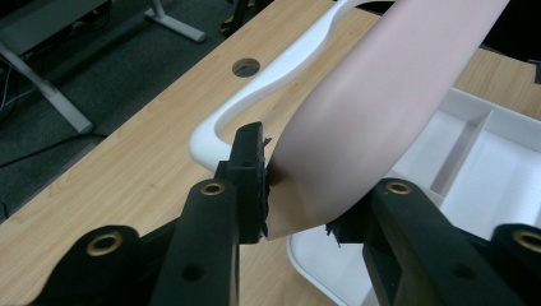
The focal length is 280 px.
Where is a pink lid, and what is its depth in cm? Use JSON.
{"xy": [375, 109], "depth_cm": 7.1}
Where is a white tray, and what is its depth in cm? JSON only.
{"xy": [485, 166], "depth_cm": 23.9}
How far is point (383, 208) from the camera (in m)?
0.07
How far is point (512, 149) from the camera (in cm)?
24.5
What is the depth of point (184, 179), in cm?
38.1
